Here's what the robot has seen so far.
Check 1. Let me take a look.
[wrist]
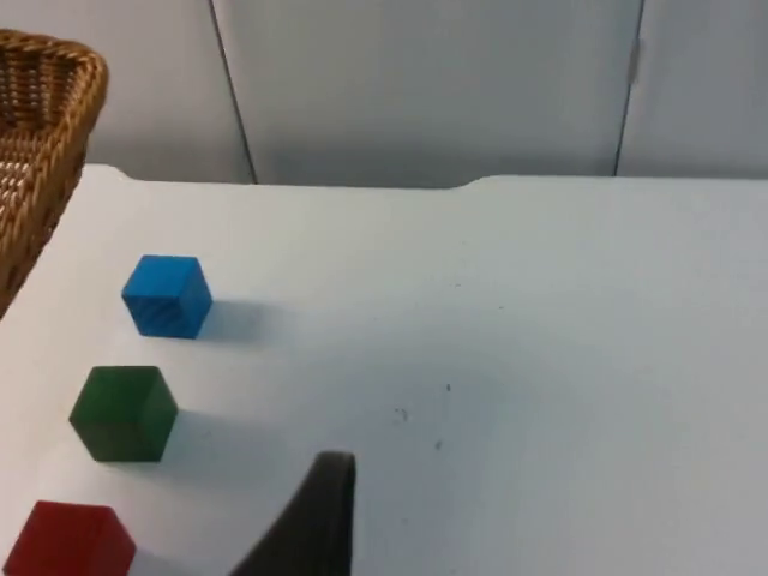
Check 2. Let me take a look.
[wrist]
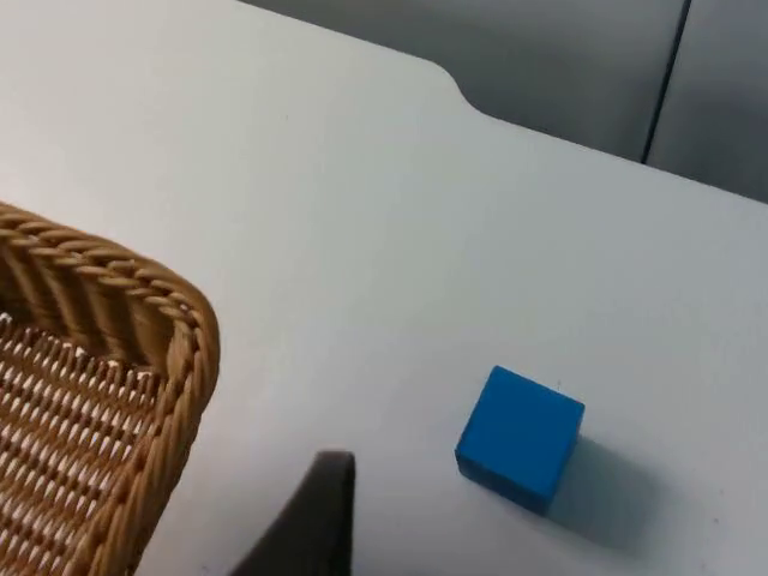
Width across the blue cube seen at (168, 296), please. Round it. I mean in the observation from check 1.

About 0.08 m

